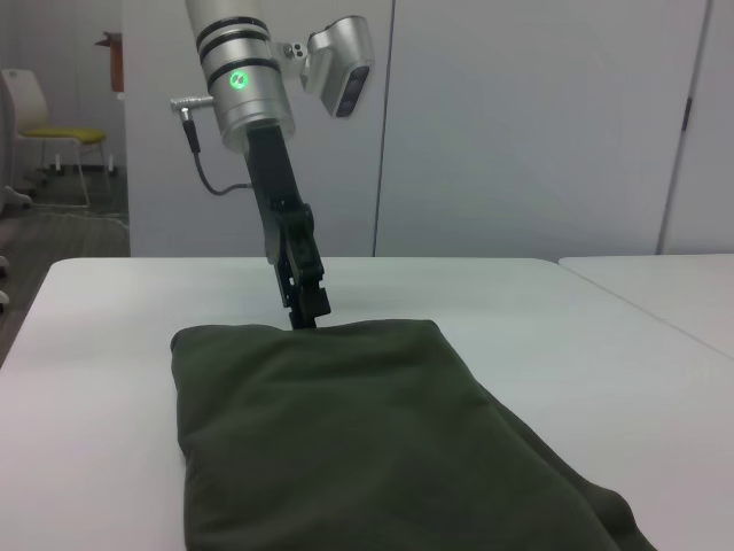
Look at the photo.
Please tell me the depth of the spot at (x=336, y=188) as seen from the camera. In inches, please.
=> 39.6 in
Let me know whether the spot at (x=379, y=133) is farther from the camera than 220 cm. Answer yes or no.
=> no
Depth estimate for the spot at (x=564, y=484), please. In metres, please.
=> 0.345 m
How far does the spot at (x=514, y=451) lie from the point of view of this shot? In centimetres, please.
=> 37.1 cm
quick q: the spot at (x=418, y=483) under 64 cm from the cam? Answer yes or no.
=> yes
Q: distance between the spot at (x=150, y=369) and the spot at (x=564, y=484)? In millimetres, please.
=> 302 mm
